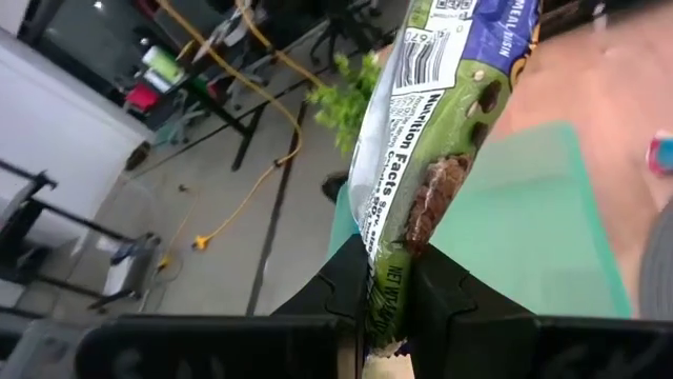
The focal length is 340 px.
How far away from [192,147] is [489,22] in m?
4.102

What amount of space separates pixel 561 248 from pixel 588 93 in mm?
185

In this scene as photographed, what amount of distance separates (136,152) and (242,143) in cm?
248.1

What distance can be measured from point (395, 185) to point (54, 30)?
500.1cm

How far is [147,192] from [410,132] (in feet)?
14.535

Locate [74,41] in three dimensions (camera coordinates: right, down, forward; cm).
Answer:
(-293.0, -166.7, 371.4)

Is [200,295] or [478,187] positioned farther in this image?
[200,295]

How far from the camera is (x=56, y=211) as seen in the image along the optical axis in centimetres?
264.6

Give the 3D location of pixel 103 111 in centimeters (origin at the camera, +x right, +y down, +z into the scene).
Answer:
(-297.5, -102.9, 424.7)

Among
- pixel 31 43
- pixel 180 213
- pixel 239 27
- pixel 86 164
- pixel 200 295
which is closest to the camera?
pixel 239 27

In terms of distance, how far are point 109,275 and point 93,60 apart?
2615 mm

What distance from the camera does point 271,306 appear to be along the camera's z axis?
1724 mm

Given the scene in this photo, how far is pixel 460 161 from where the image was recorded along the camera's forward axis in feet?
0.266

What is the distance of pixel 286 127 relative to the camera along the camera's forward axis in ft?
8.811

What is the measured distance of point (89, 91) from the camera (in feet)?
13.637

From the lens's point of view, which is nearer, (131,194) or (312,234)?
(312,234)

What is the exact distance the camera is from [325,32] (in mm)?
2868

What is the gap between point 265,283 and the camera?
1.846m

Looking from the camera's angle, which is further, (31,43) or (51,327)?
(31,43)

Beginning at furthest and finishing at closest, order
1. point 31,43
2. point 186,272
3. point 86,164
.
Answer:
point 86,164 > point 31,43 > point 186,272

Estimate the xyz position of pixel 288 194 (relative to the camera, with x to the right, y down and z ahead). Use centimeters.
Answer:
(-32.4, 0.9, 217.2)

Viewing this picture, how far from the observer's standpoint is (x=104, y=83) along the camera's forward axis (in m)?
4.126

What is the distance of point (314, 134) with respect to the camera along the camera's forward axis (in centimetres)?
238.2
